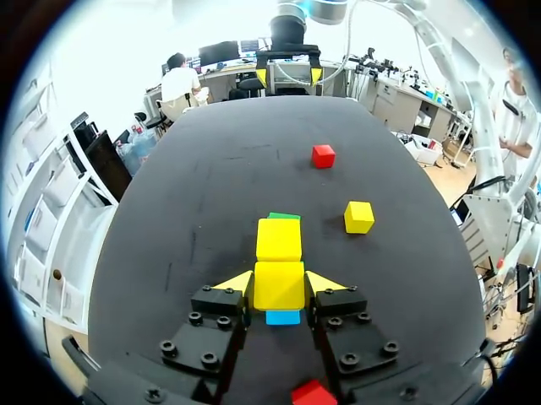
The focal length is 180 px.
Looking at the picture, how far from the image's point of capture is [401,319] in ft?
0.465

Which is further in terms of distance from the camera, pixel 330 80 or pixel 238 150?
pixel 330 80

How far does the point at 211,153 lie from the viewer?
1.143 ft

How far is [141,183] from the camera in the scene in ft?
0.991

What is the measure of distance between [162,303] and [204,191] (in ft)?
0.609

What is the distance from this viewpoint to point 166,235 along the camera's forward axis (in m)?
0.223

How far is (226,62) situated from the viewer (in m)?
1.839

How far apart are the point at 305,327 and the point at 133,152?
206.7 cm

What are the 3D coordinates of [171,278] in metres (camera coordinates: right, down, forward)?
(-0.137, 0.091, 0.184)

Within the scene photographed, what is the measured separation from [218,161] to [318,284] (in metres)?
0.307

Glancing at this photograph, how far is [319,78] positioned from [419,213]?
31.2 centimetres

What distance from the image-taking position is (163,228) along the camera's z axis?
0.232 metres

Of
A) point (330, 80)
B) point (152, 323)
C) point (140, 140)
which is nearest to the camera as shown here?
point (152, 323)

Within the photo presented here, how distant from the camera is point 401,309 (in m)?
0.150

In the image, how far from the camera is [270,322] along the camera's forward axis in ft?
0.437

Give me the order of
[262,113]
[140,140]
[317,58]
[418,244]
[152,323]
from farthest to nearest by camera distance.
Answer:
1. [140,140]
2. [262,113]
3. [317,58]
4. [418,244]
5. [152,323]

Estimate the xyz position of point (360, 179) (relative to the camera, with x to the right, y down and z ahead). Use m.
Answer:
(0.144, -0.048, 0.288)

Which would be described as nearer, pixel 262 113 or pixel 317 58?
pixel 317 58

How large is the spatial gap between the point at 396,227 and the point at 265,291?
227mm

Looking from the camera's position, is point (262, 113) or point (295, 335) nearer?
point (295, 335)

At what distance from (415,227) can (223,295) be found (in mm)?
285

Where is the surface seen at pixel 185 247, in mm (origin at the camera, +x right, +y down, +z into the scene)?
(-125, 56, 212)

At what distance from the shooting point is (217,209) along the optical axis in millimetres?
252
